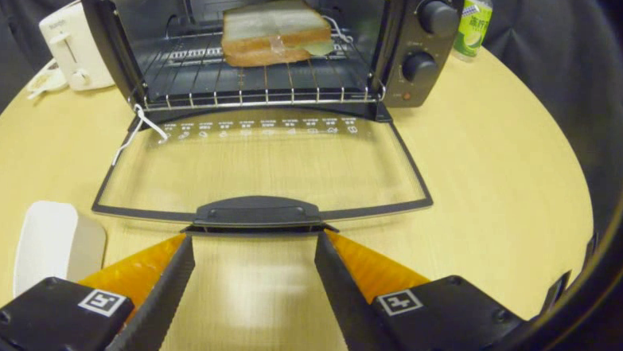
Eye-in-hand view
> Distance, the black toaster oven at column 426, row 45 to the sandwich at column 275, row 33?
Close to 14.4 cm.
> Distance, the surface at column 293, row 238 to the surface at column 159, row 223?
Close to 11.4 cm.
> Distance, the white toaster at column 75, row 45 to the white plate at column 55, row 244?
Close to 28.9 cm.
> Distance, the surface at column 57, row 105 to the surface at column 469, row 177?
Close to 59.4 cm.
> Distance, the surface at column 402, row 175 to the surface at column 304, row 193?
Close to 9.8 cm.
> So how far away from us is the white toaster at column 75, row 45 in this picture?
Roughly 17.6 cm.
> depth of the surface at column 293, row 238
About 20.2 cm from the camera.
